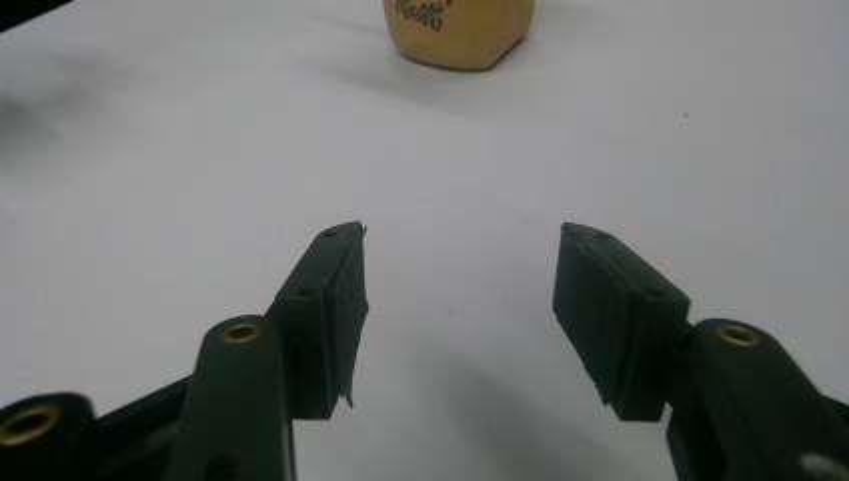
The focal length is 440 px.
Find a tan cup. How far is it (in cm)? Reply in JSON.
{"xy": [451, 35], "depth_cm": 22.4}
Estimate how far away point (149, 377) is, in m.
0.15
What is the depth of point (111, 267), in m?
0.19
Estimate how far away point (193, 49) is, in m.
0.33
